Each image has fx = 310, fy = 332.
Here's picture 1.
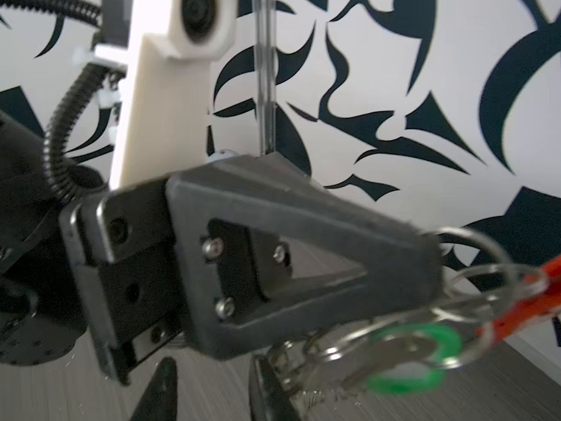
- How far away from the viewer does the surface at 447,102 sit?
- roughly 460 millimetres
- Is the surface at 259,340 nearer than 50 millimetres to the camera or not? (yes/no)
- no
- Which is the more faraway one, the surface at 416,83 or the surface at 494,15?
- the surface at 416,83
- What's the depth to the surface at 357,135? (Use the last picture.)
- roughly 598 millimetres
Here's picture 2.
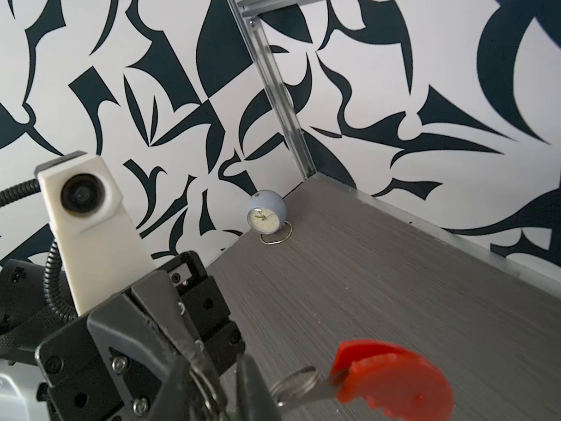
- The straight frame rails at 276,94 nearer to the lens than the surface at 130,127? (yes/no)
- no
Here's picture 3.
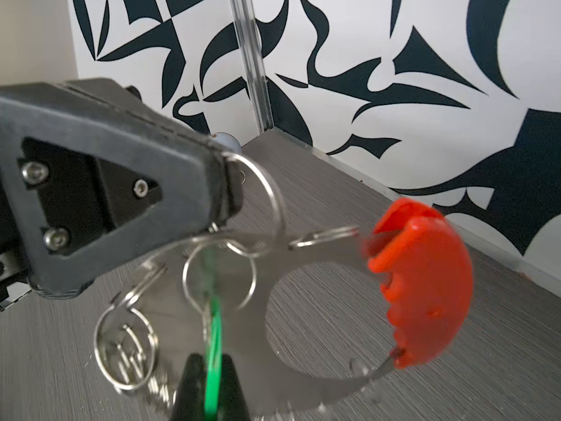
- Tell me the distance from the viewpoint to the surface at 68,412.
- roughly 395 millimetres
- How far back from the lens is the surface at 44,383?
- roughly 423 millimetres
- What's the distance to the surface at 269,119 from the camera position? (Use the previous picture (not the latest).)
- roughly 765 millimetres
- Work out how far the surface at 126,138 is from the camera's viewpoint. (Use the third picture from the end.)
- roughly 108 millimetres
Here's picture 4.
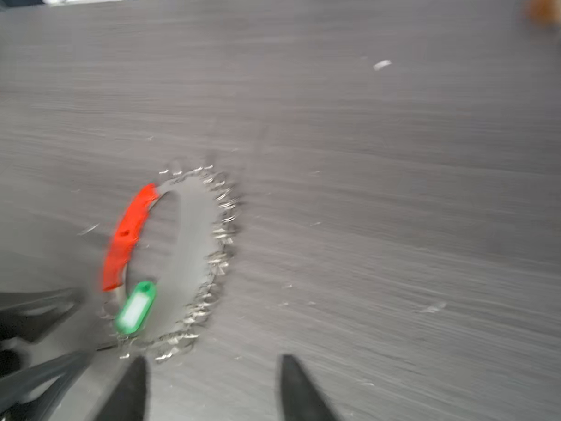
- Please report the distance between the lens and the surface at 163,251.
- roughly 308 millimetres
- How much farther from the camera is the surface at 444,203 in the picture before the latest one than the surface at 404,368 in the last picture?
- 286 millimetres
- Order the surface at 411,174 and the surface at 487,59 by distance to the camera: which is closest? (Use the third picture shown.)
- the surface at 487,59
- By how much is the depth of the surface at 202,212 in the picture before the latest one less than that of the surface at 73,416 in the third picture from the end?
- 68 millimetres
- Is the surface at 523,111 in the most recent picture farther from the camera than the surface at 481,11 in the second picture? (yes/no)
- no
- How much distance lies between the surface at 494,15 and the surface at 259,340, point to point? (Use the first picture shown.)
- roughly 431 millimetres
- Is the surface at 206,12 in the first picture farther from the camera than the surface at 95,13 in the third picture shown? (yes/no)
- no
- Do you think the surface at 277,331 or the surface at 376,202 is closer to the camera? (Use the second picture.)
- the surface at 277,331
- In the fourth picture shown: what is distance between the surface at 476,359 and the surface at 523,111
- roughly 187 millimetres
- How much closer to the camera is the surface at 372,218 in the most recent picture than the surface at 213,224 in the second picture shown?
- 490 millimetres
